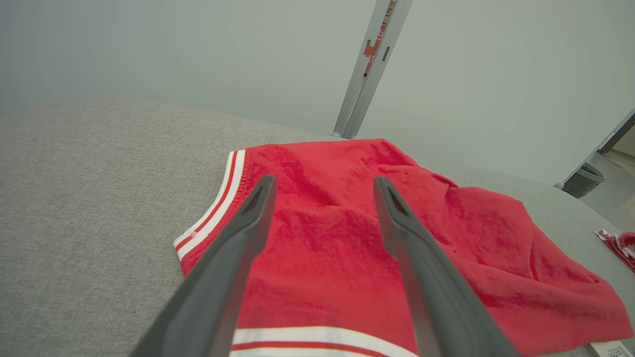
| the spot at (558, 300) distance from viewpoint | 20 cm |
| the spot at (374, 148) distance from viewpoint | 33 cm |
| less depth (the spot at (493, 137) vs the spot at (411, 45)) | the spot at (411, 45) |
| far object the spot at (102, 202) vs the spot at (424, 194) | the spot at (424, 194) |
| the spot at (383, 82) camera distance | 66 cm |
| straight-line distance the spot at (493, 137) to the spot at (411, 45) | 46 cm |
